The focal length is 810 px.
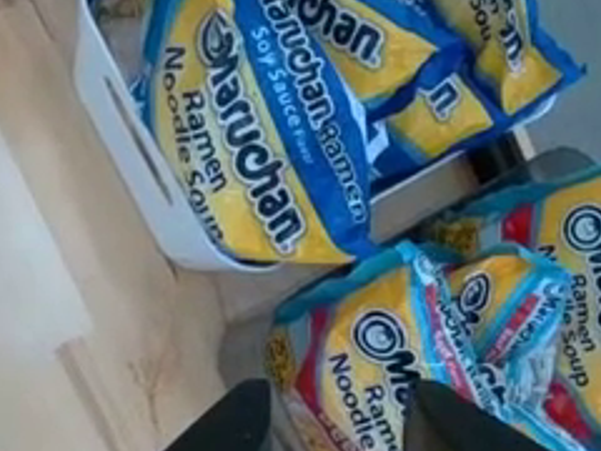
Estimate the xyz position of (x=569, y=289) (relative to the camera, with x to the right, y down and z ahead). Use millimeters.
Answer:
(116, 28, 354)

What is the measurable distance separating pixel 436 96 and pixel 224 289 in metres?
0.133

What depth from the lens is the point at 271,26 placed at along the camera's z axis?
0.883 ft

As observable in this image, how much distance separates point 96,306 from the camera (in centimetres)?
36.2

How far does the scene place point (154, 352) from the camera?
370 mm

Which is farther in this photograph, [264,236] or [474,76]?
[474,76]

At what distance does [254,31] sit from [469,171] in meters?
0.218

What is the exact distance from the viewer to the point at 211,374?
1.247 feet

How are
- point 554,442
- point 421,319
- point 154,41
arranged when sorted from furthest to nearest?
point 554,442
point 421,319
point 154,41

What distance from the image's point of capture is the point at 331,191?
0.281 metres

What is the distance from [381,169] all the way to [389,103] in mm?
62

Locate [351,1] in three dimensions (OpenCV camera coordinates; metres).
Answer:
(0.019, -0.084, 0.311)

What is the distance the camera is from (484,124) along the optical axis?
0.369 meters

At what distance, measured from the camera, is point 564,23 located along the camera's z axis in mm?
1621

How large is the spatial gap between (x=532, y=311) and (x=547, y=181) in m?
0.078

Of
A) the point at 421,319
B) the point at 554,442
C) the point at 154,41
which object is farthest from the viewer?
the point at 554,442

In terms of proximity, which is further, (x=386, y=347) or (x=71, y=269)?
(x=71, y=269)

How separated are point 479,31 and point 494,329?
0.438 ft

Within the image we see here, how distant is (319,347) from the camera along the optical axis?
32.6 centimetres

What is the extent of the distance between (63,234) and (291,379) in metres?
0.123

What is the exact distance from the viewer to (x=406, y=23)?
30.8 cm

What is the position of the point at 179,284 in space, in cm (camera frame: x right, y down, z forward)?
(-5.8, 2.8, 38.1)

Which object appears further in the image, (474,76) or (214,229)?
(474,76)
